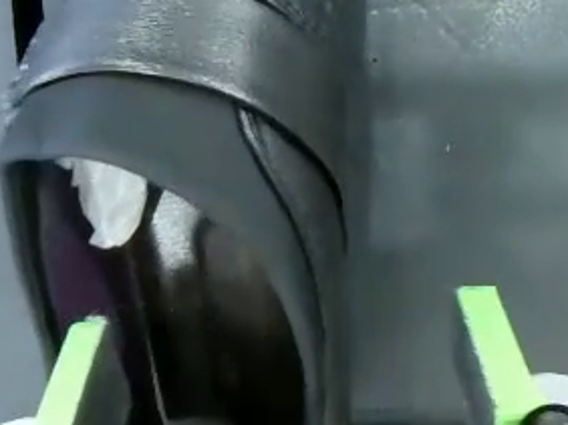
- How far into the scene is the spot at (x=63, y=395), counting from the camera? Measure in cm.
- 11.5 cm.
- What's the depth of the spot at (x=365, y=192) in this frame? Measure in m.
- 0.218 m.
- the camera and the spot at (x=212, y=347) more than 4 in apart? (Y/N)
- Y.
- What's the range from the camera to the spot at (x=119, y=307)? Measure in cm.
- 19.6 cm.
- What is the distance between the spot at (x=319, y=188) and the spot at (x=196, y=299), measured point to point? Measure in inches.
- 2.8 in.
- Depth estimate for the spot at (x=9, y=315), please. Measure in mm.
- 256 mm.
